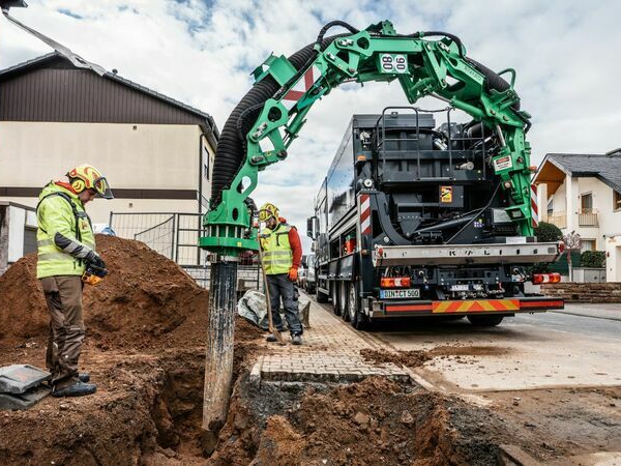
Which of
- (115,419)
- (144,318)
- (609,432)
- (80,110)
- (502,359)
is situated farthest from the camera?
(80,110)

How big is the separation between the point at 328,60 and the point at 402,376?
413cm

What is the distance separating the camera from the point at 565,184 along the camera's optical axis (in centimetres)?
2821

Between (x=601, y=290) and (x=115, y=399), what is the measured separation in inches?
719

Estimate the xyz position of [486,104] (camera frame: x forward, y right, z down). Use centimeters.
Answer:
(787, 274, -200)

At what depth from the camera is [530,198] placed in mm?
7830

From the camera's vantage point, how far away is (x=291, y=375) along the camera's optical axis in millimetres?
4441

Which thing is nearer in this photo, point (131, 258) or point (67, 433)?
point (67, 433)

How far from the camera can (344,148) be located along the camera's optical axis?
9746 mm

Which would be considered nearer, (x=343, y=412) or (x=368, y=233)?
(x=343, y=412)

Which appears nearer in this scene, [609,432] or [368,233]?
[609,432]

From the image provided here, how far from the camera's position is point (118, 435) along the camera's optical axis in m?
3.86

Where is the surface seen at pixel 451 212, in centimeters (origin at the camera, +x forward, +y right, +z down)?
(815, 227, -33)

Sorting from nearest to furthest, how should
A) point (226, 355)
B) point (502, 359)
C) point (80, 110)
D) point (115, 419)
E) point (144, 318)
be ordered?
point (115, 419), point (226, 355), point (502, 359), point (144, 318), point (80, 110)

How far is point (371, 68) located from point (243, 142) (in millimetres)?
2843

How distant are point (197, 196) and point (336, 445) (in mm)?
17146

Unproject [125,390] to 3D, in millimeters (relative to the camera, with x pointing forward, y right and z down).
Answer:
(4377, -1602, 1368)

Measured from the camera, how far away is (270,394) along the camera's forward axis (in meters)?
4.35

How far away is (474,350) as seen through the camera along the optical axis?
6455 mm

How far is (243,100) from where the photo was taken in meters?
5.61

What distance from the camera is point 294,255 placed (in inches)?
290

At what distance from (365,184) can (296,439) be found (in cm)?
493

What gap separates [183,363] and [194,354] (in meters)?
0.22
